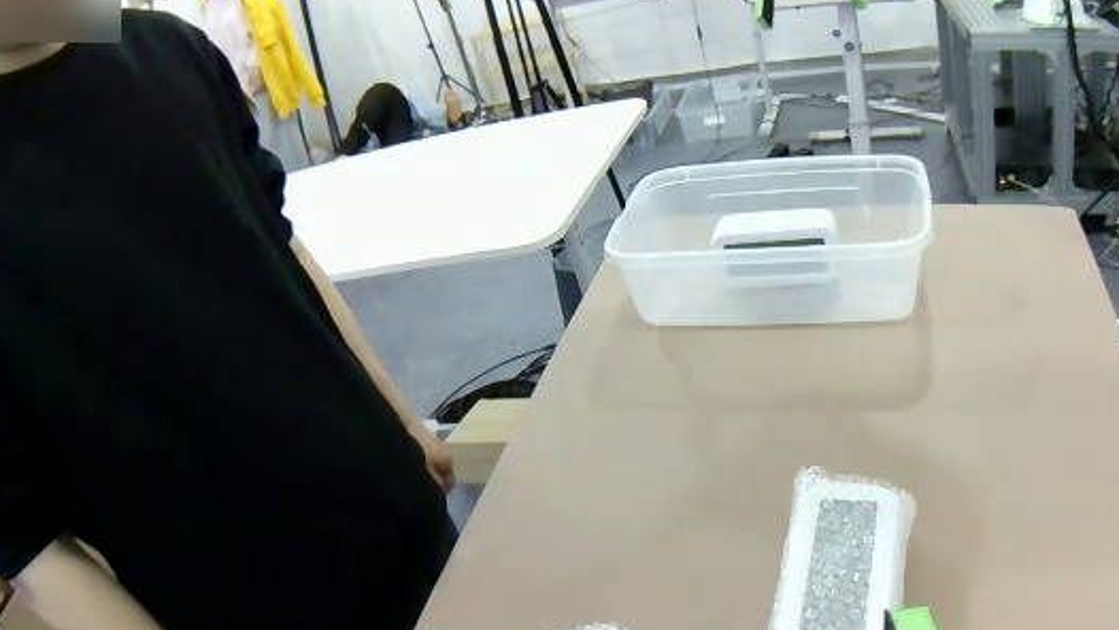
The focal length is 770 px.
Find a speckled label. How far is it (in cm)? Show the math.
Pixel: (841, 582)
Endpoints: (812, 563), (871, 570)
Size in pixels = √((871 - 812)² + (570 - 563)²) = 59 px
Physical size ≈ 3.9 cm
Distance from the camera = focal length × physical size / size in pixels = 770 × 3.9 / 59 = 50.9 cm
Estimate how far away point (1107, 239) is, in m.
2.20
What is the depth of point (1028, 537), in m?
0.53
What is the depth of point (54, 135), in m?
0.39
